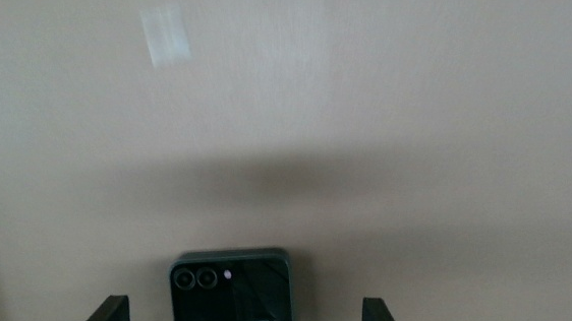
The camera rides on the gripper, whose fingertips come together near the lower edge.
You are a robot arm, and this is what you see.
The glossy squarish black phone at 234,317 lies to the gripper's left.
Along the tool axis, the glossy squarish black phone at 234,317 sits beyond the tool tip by 2in.
